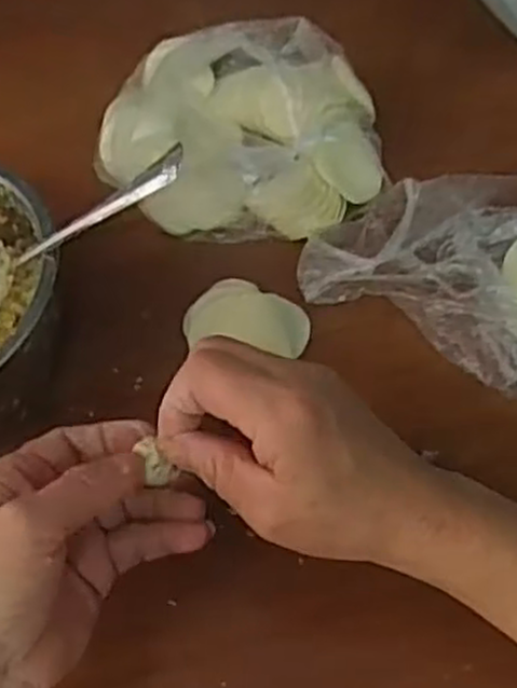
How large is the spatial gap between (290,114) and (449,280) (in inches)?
6.17

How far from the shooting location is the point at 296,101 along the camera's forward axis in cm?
52.9

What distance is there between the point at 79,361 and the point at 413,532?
24.0cm

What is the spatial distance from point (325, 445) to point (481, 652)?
0.129m

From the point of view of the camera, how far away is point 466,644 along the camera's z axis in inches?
13.63

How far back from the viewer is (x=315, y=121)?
1.717ft

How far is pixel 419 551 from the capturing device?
313mm

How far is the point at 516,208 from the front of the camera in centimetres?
49.3

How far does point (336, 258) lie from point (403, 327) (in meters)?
0.053

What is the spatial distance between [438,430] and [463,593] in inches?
4.78

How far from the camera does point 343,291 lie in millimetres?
467

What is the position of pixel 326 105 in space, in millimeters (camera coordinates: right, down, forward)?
(42, -141, 537)

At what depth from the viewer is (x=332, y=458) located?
307 mm

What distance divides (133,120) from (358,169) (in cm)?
14.0

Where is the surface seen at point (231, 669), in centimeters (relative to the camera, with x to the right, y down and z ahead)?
(-1.3, 14.8, 34.9)

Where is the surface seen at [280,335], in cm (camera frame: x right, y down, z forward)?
(1.2, -0.2, 46.0)

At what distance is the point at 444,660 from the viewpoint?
34.5 centimetres

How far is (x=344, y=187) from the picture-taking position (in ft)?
1.733
